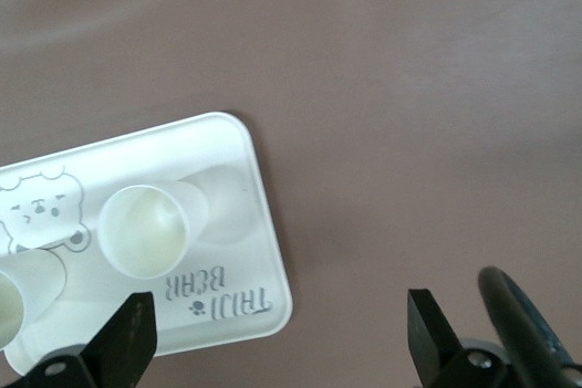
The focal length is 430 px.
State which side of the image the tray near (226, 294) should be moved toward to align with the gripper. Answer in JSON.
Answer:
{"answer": "right"}
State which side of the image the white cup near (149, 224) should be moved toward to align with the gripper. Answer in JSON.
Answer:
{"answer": "right"}
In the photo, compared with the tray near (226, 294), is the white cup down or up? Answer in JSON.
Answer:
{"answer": "up"}
